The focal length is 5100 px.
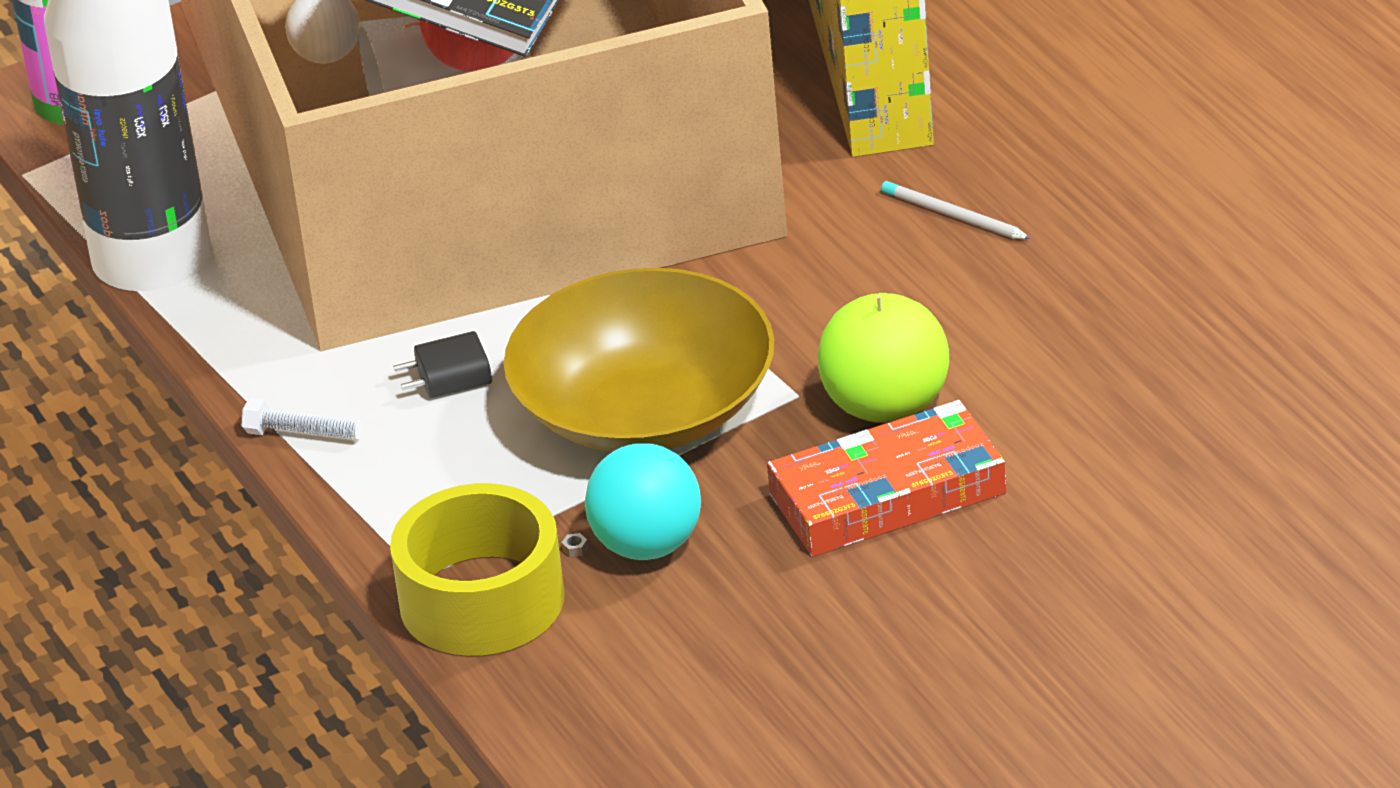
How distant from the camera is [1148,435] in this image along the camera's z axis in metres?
2.996

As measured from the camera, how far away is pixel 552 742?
2.831 m

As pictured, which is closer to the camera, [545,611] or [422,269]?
[545,611]

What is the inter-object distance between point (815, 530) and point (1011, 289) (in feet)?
0.878

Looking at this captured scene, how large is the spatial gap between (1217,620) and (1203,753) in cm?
10.9

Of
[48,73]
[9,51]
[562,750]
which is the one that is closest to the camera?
[562,750]

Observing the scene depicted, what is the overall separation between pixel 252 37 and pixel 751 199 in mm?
323

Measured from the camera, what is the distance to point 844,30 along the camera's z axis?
317.0 centimetres

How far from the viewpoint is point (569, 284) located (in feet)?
10.317

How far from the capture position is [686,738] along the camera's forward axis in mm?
2825

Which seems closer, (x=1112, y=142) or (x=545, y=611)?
(x=545, y=611)

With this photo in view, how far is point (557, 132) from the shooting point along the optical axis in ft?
10.082

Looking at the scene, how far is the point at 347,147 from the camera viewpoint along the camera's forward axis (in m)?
3.034

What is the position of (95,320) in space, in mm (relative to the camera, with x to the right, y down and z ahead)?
(-518, -63, 4371)

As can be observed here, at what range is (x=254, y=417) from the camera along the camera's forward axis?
10.008 ft

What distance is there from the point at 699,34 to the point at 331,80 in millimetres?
366

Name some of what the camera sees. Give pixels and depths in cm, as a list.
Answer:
- plug [449,365]: 306.6 cm
- bolt [298,422]: 304.7 cm

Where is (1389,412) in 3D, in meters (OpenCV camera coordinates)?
(0.405, 0.011, 2.994)
